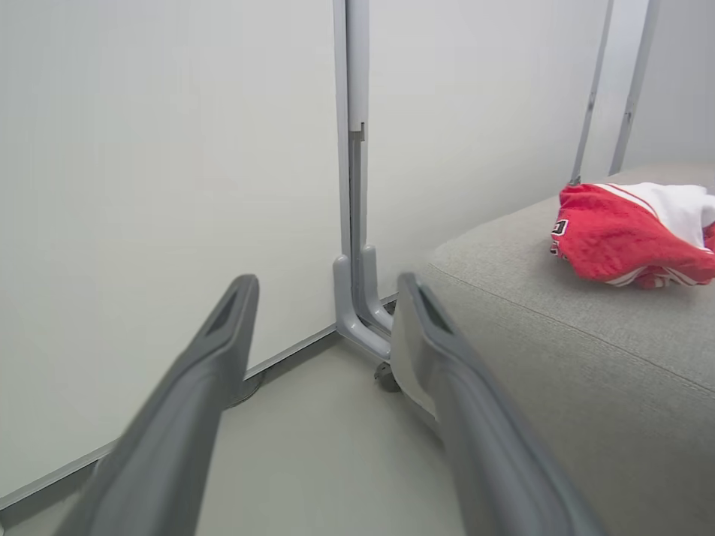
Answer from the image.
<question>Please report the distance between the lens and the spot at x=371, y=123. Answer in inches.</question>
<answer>~27.7 inches</answer>
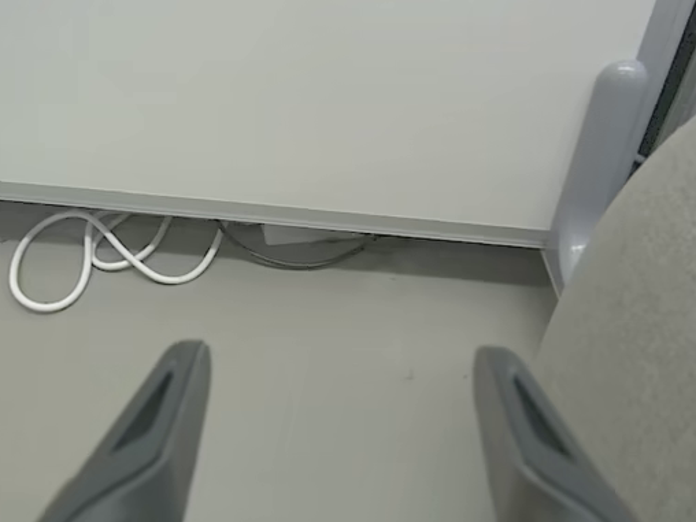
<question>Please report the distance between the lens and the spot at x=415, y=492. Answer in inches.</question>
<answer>~19.0 inches</answer>
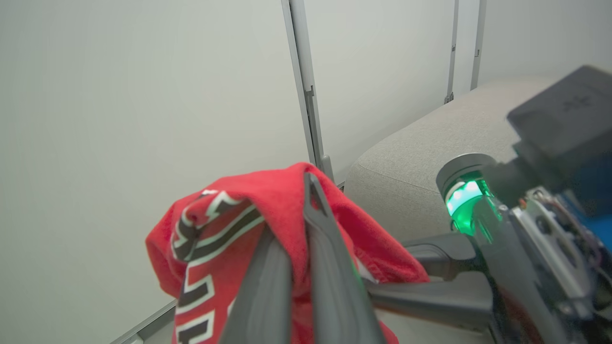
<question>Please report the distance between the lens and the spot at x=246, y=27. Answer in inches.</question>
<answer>~22.6 inches</answer>
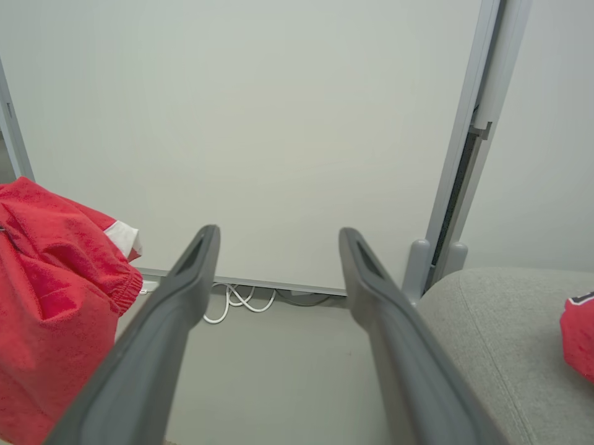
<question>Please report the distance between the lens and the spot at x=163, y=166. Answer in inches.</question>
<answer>~26.2 inches</answer>
